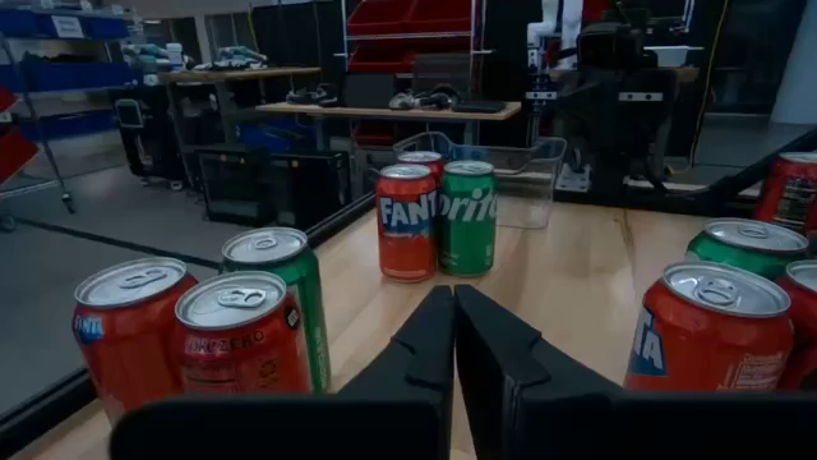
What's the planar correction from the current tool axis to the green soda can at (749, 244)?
Right 19.9 cm / down 3.7 cm
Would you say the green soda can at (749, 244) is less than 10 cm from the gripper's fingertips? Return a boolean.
False
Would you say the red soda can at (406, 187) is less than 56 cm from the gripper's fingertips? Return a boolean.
True
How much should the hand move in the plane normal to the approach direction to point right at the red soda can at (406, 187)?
Left 1.6 cm / down 4.2 cm
